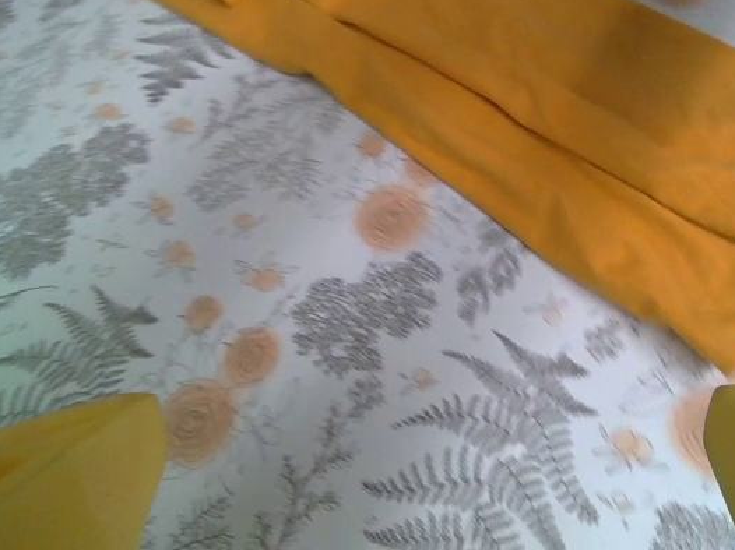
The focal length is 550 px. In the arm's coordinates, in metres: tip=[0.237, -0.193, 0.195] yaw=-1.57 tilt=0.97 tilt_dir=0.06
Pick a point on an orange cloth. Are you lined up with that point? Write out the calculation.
Orange cloth: pixel (681, 173)
Where the gripper would land if it went straight down: (469, 483)
Offset right in the picture ≈ 0.121 m
Offset up in the picture ≈ 0.147 m
Picture right, in the arm's axes = (cos(yaw), sin(yaw)) = (cos(-1.57), sin(-1.57)) = (0.001, -1.000)
Picture up, in the arm's axes = (-sin(yaw), cos(yaw)) = (1.000, 0.001)
Move = offset right × picture right + offset up × picture up = 0.121 × (0.001, -1.000) + 0.147 × (1.000, 0.001) = (0.147, -0.121) m
Goal = tip + move = (0.237, -0.193) + (0.147, -0.121) = (0.384, -0.314) m
Length of the move = √(0.147² + (-0.121)²) = 0.190 m
Lined up (within 0.02 m)? 0.190 ≥ 0.02, so no
